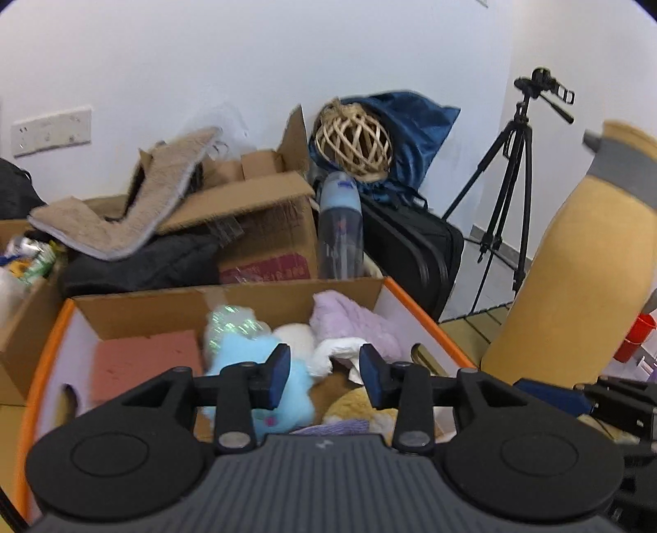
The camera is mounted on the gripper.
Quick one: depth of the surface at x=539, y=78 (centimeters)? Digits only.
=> 59.7
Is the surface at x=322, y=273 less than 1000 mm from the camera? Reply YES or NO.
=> YES.
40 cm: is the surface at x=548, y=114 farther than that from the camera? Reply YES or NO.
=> YES.
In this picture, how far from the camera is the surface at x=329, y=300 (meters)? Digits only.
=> 0.273
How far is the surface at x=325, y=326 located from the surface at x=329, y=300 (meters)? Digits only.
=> 0.027
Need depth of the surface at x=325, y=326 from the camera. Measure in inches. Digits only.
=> 10.1
